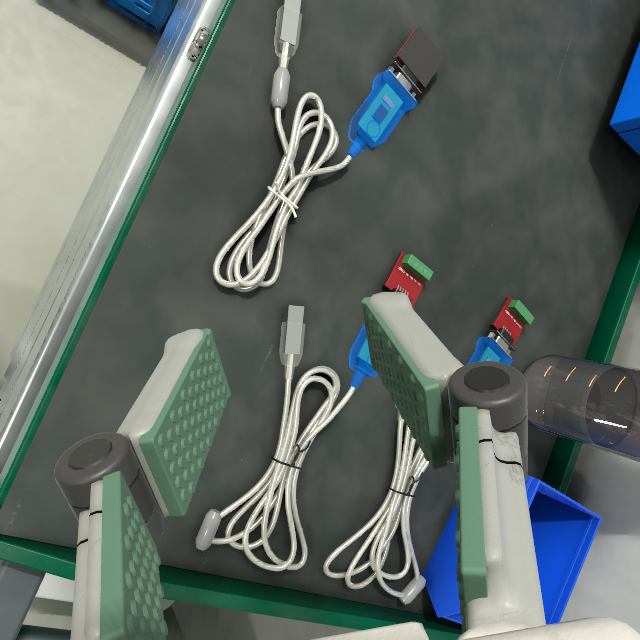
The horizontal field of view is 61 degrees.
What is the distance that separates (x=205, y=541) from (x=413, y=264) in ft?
0.816

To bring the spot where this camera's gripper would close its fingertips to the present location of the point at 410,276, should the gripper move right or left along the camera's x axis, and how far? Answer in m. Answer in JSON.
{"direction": "right", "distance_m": 0.079}

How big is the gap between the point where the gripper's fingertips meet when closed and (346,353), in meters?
0.261

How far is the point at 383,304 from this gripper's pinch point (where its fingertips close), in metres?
0.031

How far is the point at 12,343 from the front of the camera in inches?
42.50

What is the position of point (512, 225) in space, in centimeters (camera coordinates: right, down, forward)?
(17.2, -8.4, 48.5)

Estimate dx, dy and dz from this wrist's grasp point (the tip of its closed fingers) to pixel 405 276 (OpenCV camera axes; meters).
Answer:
(0.075, -0.047, 0.270)

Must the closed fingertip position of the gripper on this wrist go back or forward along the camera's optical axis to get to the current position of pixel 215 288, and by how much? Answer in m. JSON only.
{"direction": "forward", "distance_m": 0.207}

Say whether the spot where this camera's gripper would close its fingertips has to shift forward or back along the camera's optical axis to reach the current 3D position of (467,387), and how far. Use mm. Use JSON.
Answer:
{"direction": "back", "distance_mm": 46}

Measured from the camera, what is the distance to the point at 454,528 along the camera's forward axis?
18.51 inches

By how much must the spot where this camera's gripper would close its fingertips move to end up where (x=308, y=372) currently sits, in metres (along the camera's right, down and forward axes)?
(-0.001, 0.025, 0.235)

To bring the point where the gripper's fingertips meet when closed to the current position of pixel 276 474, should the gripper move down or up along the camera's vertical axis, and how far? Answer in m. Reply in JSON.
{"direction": "down", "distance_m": 0.096}

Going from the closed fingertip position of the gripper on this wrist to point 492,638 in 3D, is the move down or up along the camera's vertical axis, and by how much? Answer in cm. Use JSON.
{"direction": "down", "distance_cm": 2.0}

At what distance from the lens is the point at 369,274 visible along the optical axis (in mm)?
420

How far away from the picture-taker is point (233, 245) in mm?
368

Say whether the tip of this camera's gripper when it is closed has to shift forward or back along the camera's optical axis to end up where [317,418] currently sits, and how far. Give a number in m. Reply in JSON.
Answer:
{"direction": "forward", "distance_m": 0.243}

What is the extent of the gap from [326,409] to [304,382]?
3.0 cm

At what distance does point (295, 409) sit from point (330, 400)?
0.098ft

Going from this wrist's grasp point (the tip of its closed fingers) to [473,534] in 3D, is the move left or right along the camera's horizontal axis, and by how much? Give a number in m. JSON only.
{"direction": "right", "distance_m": 0.031}

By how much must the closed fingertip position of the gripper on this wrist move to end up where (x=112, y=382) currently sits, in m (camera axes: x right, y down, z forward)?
(-0.122, 0.026, 0.182)
